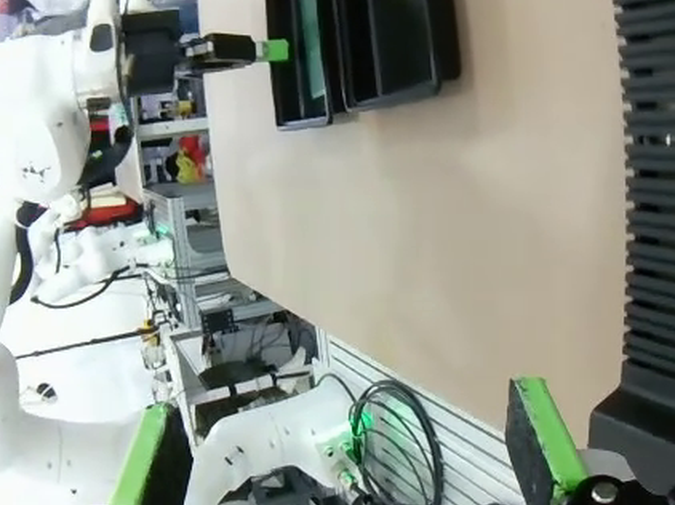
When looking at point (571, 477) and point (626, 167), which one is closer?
point (571, 477)

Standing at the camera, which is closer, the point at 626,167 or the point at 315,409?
the point at 626,167

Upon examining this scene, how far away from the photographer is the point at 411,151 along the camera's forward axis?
46.0 cm

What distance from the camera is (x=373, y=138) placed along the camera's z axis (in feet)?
1.683

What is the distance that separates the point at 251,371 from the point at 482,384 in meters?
2.524

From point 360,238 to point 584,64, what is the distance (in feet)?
1.035

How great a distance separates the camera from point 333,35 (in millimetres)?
499

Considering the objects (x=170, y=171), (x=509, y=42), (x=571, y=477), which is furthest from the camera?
(x=170, y=171)

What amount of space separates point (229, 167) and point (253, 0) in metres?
0.300

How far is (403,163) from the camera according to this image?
1.565ft

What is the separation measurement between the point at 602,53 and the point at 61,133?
0.491m

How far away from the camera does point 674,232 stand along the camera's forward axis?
0.772ft

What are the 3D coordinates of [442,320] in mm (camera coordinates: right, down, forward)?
(85, 56, 465)

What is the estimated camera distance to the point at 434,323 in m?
0.476

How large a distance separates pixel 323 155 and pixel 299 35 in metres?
0.135

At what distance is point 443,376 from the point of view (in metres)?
0.477

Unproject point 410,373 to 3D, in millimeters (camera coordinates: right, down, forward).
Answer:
(67, 113, 529)

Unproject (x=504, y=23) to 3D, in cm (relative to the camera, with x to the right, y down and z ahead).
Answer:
(10.4, -14.6, 33.8)

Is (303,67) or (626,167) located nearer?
(626,167)

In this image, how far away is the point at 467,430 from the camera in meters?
0.721

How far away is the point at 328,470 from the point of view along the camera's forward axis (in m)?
0.975

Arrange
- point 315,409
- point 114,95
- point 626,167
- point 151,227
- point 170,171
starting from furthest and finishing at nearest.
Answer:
point 170,171, point 151,227, point 315,409, point 114,95, point 626,167

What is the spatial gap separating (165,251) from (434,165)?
7.378ft
